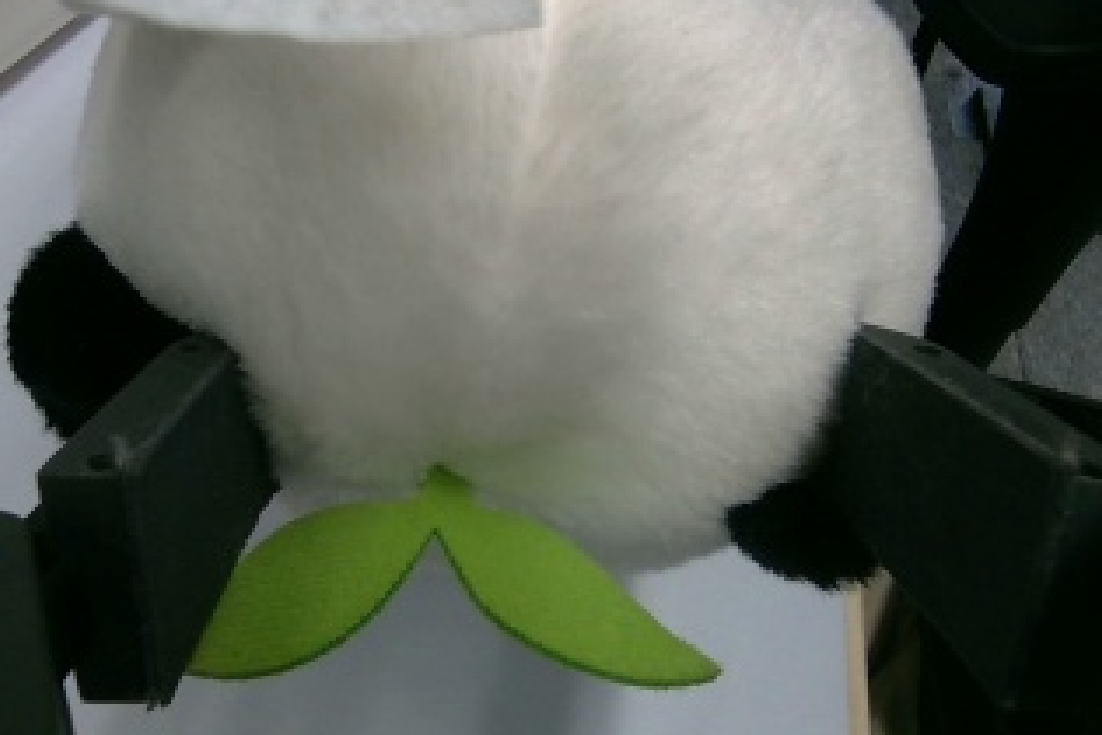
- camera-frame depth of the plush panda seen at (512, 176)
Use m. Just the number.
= 0.076
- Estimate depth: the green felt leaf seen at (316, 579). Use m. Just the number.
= 0.084
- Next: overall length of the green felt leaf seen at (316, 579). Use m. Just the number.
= 0.025
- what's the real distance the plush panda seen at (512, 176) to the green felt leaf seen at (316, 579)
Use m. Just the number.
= 0.049
